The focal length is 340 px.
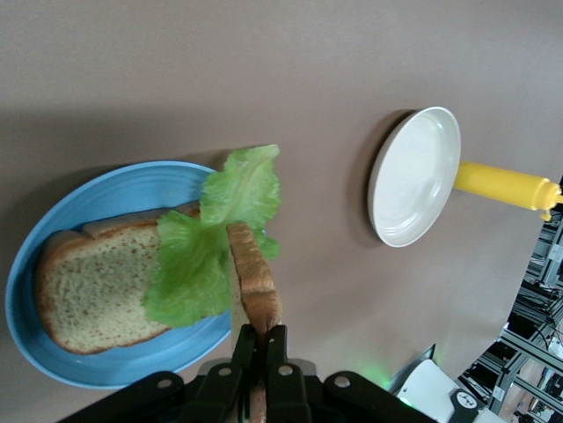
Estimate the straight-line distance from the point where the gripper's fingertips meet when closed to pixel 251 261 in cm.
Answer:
4.5

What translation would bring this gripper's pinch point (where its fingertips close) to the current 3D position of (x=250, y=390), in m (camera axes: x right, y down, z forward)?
(-0.003, 0.007, -0.030)

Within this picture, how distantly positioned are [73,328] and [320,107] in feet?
0.96

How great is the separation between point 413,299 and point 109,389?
1.792ft

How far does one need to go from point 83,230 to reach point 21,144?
0.07m

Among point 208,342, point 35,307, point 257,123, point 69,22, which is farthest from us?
point 208,342

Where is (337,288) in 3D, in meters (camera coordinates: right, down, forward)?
(0.075, 0.103, 0.481)

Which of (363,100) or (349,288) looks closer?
(363,100)

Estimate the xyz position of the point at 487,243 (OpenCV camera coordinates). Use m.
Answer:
(0.491, 0.068, 0.816)

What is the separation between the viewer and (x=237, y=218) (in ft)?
0.91

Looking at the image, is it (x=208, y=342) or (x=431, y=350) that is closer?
(x=208, y=342)

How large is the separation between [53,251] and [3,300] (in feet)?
0.17

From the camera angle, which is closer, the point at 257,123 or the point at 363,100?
the point at 257,123

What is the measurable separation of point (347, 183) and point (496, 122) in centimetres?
39.4

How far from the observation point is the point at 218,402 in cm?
9.7

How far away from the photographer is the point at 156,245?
268 mm

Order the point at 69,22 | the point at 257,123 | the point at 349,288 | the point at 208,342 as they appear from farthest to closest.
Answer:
1. the point at 349,288
2. the point at 208,342
3. the point at 257,123
4. the point at 69,22

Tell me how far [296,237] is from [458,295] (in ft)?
1.97

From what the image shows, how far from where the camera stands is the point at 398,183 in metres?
0.48

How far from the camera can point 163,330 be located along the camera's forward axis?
0.30m

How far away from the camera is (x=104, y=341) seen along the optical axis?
26.7cm

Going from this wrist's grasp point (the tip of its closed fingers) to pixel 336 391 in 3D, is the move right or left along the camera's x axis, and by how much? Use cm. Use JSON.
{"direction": "right", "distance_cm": 2.6}

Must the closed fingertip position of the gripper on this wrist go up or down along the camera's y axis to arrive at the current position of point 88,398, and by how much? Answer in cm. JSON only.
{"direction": "down", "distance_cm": 10.0}

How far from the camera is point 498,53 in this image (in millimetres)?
542

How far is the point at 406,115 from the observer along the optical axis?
0.45 meters

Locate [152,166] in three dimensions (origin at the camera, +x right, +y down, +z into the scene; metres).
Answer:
(-0.099, -0.036, 0.256)

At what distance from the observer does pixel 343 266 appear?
473 mm
